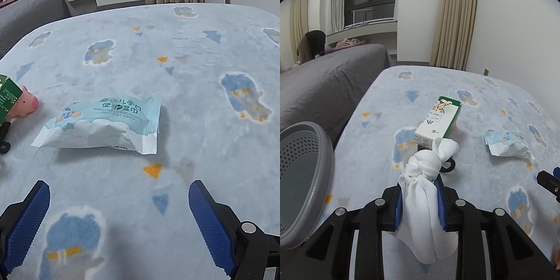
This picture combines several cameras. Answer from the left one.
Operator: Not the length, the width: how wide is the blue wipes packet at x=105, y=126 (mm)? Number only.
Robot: 42
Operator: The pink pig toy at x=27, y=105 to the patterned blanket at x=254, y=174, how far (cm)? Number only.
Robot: 26.0
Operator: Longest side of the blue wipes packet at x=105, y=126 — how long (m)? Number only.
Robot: 0.101
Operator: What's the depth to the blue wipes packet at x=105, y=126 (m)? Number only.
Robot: 0.166
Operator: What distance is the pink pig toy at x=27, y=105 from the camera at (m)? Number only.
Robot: 0.244
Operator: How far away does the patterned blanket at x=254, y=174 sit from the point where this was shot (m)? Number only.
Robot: 0.147
